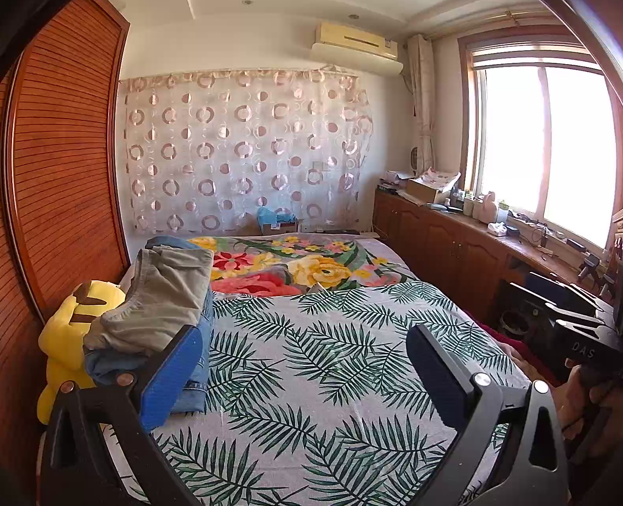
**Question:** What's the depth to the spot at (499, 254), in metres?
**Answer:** 1.114

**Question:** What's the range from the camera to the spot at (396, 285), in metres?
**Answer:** 0.551

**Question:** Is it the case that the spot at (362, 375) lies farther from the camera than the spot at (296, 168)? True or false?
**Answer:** False

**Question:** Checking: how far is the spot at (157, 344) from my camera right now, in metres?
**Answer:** 0.219

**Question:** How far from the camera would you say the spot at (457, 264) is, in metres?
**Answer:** 1.437

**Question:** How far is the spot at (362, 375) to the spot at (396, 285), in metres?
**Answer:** 0.284

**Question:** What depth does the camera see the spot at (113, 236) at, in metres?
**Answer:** 0.920

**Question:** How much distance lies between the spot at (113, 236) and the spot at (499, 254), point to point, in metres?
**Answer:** 2.073

